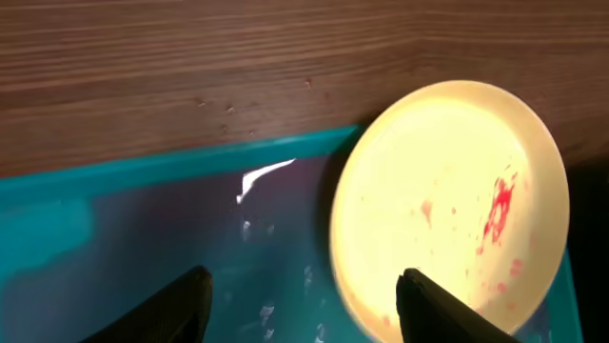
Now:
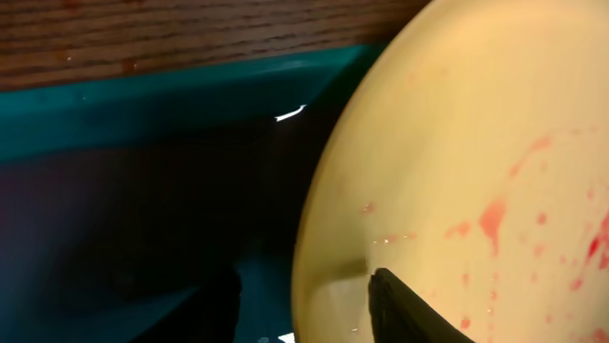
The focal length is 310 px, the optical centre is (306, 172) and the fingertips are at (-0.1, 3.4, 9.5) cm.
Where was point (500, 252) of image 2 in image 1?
[433, 227]
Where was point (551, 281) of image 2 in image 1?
[464, 247]
